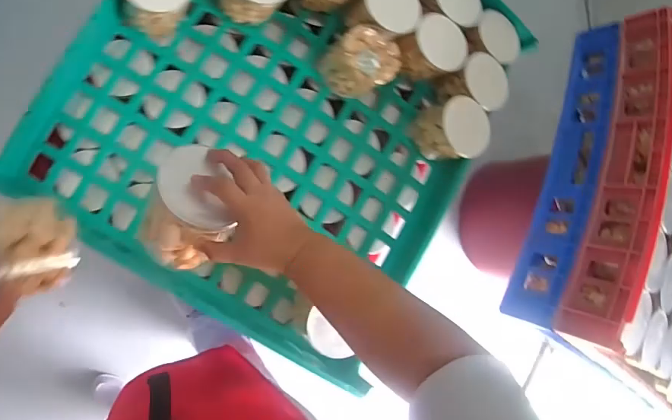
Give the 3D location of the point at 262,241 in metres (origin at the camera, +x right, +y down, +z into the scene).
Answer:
(-0.071, 0.030, 0.444)

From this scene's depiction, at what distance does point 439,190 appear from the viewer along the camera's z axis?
32.79 inches

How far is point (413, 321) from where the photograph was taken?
41.8 centimetres

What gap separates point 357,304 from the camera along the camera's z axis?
16.98 inches

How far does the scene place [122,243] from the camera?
0.647 meters

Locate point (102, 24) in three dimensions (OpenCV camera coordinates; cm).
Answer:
(-33.6, -29.6, 61.0)

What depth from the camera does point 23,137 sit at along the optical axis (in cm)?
54.6

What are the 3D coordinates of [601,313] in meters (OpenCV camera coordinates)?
(0.420, 0.139, 0.622)

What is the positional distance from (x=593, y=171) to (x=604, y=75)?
232mm

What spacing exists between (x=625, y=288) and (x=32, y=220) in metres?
0.766

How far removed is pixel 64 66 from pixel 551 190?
865 mm

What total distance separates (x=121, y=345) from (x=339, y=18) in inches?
34.17

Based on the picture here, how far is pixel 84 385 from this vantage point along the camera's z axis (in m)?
0.999

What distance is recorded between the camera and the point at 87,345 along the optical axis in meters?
0.986

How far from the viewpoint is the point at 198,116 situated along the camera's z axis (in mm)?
711

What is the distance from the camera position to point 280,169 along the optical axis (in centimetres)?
77.1
